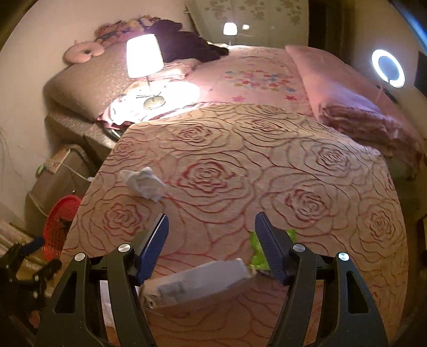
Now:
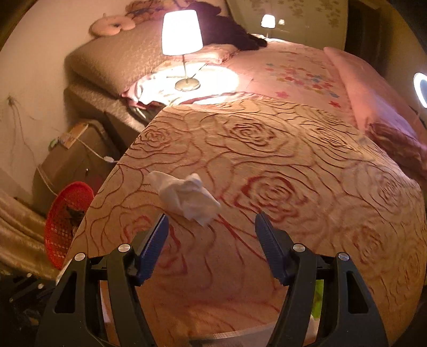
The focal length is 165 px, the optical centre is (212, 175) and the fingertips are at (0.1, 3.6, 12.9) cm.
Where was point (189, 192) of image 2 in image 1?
[144, 179]
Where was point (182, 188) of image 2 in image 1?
[139, 177]
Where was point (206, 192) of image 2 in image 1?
[155, 177]
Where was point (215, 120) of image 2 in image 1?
[166, 129]
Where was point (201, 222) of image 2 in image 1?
[154, 199]
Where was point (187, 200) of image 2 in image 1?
[143, 185]
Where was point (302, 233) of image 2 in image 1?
[231, 199]
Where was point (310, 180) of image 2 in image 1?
[239, 160]
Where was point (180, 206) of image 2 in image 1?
[139, 190]
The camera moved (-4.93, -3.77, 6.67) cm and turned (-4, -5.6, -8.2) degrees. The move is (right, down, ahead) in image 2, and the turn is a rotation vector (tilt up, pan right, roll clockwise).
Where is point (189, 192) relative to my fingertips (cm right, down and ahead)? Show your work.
In image 1: (144, 179)
Lens distortion: small
With the camera's turn undone = (144, 179) rotated by (4, 5.6, 8.2) degrees = (163, 159)
Disparity in y = 159 - 192 = -33 px
Pixels from centre = 159 - 175 = -16 px
Depth = (focal length · move down - pixels from centre · move ahead) / disparity = (165 · (-3.77) - (-16) · 6.67) / (-33) = (-622.05 - (-106.72)) / (-33) = -515.33 / (-33) = 15.6 cm
Right of the camera = (x - centre x) · depth / focal length = (189 - 212) · 15.6 / 165 = -2.2 cm
Down from the camera = (y - centre y) · depth / focal length = (192 - 175) · 15.6 / 165 = 1.6 cm
From the fingertips = (right, down, depth) - fingertips = (-2.2, 1.6, 15.6) - (0.1, 3.6, 12.9) = (-2.3, -2.0, 2.7) cm
Would the fingertips close on that exact spot? no
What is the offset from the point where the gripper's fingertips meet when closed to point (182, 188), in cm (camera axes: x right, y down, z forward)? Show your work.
In image 1: (139, 177)
Lens distortion: too large to triangulate
Depth by eye ≈ 15.0 cm
Right of the camera = (x - centre x) · depth / focal length = (182 - 212) · 15.0 / 165 = -2.7 cm
Down from the camera = (y - centre y) · depth / focal length = (188 - 175) · 15.0 / 165 = 1.2 cm
From the fingertips = (right, down, depth) - fingertips = (-2.7, 1.2, 15.0) - (0.1, 3.6, 12.9) = (-2.8, -2.4, 2.1) cm
Would the fingertips close on that exact spot? no
